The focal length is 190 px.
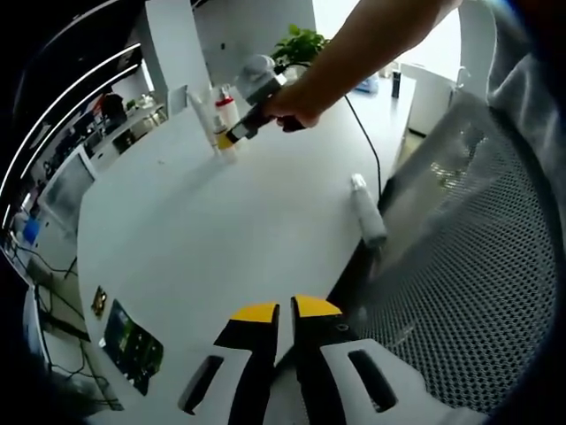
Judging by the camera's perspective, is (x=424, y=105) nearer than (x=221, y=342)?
No

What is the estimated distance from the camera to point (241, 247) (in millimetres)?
255

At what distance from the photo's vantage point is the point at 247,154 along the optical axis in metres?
0.41

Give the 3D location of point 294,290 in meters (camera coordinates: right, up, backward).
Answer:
(0.010, -0.092, -0.208)

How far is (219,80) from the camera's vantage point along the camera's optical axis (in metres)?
2.70

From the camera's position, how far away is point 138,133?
3.01 metres

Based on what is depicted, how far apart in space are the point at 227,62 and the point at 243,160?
10.759ft

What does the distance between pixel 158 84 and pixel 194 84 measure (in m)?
0.59

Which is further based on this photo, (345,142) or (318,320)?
(345,142)

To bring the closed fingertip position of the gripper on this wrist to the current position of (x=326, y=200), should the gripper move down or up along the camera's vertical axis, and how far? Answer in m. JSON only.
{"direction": "up", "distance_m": 0.069}

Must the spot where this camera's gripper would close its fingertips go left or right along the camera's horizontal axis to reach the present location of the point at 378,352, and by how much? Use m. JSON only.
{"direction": "right", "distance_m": 0.038}

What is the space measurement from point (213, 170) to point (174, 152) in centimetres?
24.5

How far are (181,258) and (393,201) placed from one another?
33.7 centimetres

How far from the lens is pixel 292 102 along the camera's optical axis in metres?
0.23

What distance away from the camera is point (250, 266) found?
0.23 meters

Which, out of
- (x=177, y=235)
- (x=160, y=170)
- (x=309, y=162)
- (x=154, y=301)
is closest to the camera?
(x=154, y=301)

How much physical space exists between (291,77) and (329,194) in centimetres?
110.2

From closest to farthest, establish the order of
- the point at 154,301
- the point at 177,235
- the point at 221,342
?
1. the point at 221,342
2. the point at 154,301
3. the point at 177,235

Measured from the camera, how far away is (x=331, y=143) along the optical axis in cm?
39.4

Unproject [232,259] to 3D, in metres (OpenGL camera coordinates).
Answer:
(-0.074, -0.064, -0.244)

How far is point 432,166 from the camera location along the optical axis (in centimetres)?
18.1

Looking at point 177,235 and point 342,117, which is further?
point 342,117

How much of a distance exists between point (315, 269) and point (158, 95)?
3.35 m

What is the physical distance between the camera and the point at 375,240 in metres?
0.22

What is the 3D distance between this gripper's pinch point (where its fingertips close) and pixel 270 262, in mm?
113

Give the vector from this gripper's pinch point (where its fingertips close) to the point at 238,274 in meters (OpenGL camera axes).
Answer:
(-0.060, -0.029, -0.105)

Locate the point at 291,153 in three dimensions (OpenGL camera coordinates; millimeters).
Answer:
(11, 125, -386)
